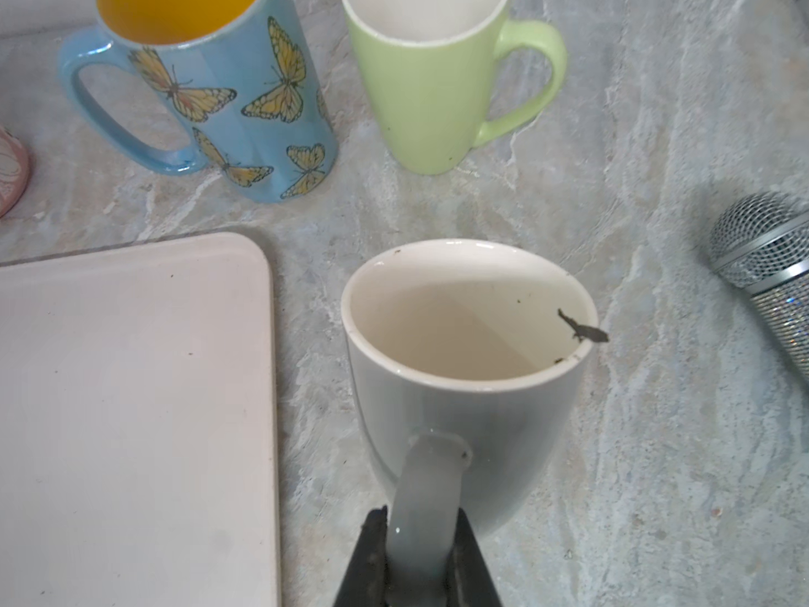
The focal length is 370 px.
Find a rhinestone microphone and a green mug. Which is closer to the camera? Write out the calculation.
Rhinestone microphone: at (769, 251), depth ≈ 19.8 cm
Green mug: at (449, 42), depth ≈ 17.0 cm
Comparison: 17.0 < 19.8
Closer to the camera: green mug
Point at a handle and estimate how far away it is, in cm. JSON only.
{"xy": [86, 49], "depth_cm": 18.2}
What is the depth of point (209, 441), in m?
0.23
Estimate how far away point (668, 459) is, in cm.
21.1
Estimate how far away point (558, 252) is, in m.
0.25
